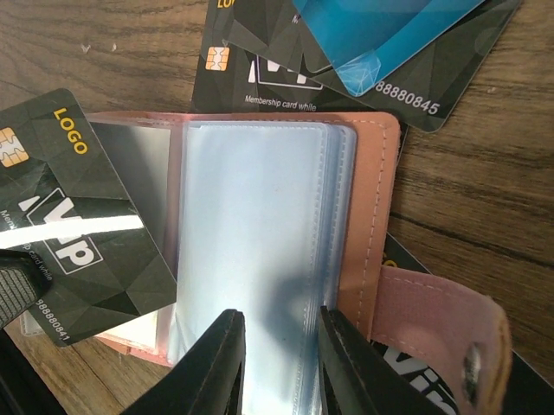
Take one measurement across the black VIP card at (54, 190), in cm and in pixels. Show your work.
True size ≈ 8.4 cm
Endpoints: (15, 106), (116, 325)
Size in the image = √((116 − 15)² + (325 − 106)²) = 241 px
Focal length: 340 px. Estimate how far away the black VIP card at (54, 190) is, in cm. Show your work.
Depth = focal length × true size / size in the image = 340 × 8.4 / 241 = 11.9 cm
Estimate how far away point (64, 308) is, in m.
0.126
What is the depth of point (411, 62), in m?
0.087
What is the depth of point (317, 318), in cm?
9.4
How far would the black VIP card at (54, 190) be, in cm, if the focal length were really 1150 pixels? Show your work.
Depth = focal length × true size / size in the image = 1150 × 8.4 / 241 = 40.1 cm
